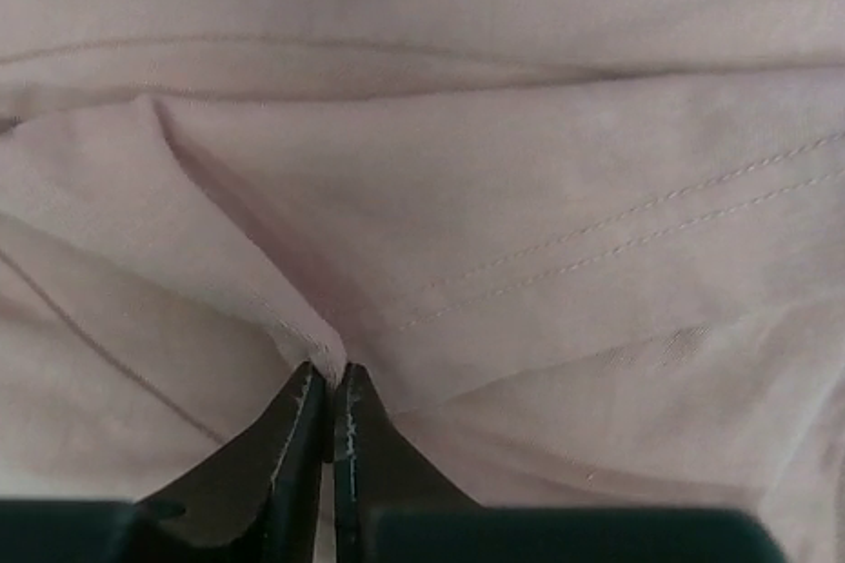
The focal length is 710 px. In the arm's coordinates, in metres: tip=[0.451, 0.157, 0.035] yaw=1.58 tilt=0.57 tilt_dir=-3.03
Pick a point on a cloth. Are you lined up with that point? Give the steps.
Cloth: at (553, 140)
Where the gripper would land: (333, 374)
Error right in the picture ≈ 0.042 m
Error up in the picture ≈ 0.050 m
Picture right, in the arm's axes = (cos(yaw), sin(yaw)) = (cos(1.58), sin(1.58)) = (-0.009, 1.000)
Picture up, in the arm's axes = (-sin(yaw), cos(yaw)) = (-1.000, -0.009)
Move = error right × picture right + error up × picture up = 0.042 × (-0.009, 1.000) + 0.050 × (-1.000, -0.009) = (-0.050, 0.042) m
Goal = tip + move = (0.451, 0.157) + (-0.050, 0.042) = (0.401, 0.199) m
Length of the move = √((-0.050)² + 0.042²) = 0.065 m
Lined up (within 0.02 m)? 0.065 ≥ 0.02, so no
